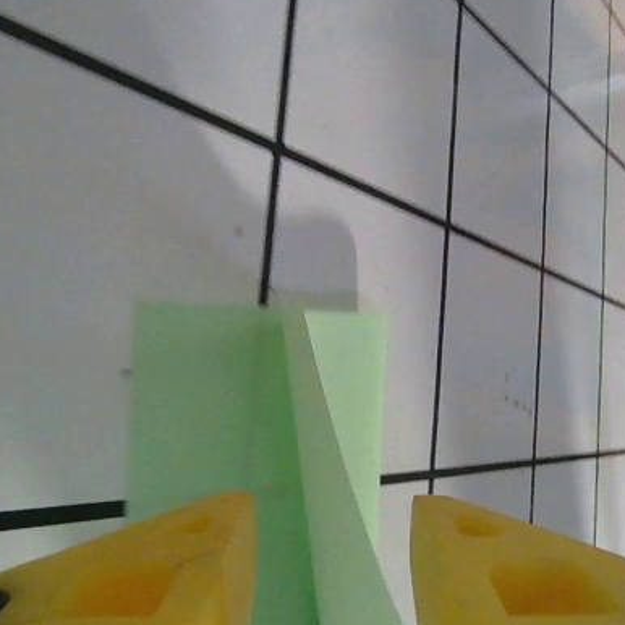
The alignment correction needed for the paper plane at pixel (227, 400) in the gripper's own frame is 3 centimetres to the left and 3 centimetres down.
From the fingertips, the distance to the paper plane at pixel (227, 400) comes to 8 centimetres.
